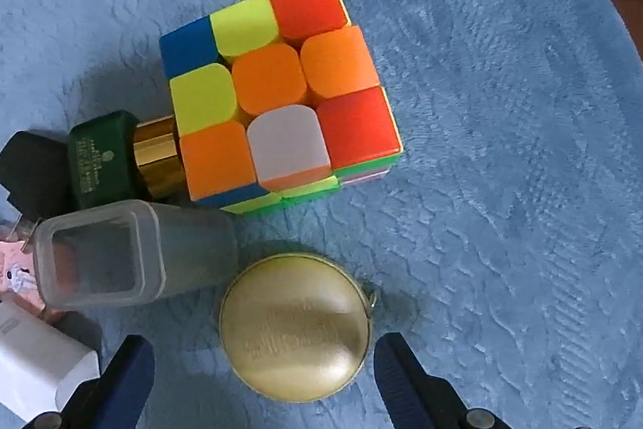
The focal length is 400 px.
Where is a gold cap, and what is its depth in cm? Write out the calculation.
Pixel: (297, 329)
Opposite edges: (219, 327), (372, 327)
Apparent size = 372 − 219 = 153 px
Physical size ≈ 5.2 cm
Distance from the camera = focal length × physical size / apparent size = 400 × 5.2 / 153 = 13.6 cm
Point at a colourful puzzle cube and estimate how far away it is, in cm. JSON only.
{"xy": [282, 114], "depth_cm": 9.3}
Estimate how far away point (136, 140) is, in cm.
13.0
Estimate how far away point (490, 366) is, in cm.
12.4
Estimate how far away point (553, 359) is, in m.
0.117
